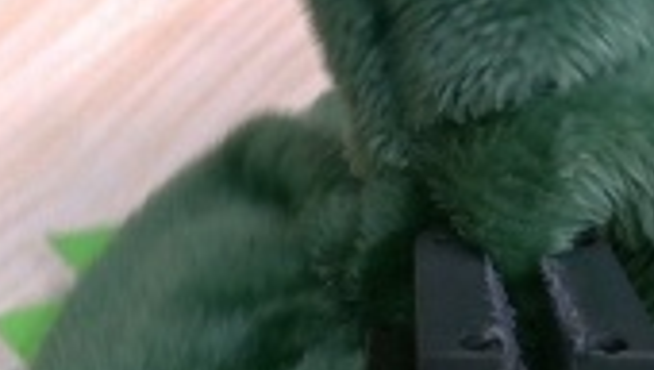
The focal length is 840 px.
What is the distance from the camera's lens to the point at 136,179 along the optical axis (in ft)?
0.66

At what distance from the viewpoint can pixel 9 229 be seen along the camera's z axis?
0.614 feet

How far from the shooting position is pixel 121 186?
19.8 cm

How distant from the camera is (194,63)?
223mm

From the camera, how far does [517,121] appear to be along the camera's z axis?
0.09 metres

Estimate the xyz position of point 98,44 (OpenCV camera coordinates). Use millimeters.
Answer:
(-56, -35, 221)

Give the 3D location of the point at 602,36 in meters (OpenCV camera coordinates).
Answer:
(0.035, -0.019, 0.103)

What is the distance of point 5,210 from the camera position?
0.621 ft

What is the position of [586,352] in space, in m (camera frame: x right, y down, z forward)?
(0.023, 0.015, 0.072)

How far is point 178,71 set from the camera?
221 millimetres

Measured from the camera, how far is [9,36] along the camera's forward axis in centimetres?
21.7

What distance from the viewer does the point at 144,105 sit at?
0.21 m
